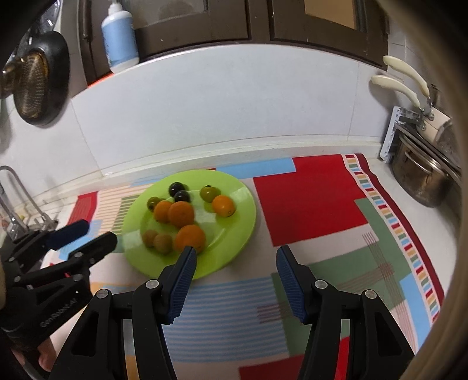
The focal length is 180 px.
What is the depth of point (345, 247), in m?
0.220
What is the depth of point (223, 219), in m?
0.268
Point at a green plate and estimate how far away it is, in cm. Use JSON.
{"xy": [228, 235], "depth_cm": 24.3}
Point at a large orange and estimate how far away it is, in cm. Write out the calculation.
Position in the image: (189, 235)
Edges: (174, 237), (205, 239)
Span in pixels = √((205 - 174)² + (239 - 237)²) = 31 px
Real span ≈ 3.9 cm
Distance from the camera = focal length · real span / span in pixels = 180 · 3.9 / 31 = 22.6 cm
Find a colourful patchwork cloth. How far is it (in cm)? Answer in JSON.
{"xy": [325, 206], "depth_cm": 27.8}
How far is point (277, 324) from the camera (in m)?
0.162
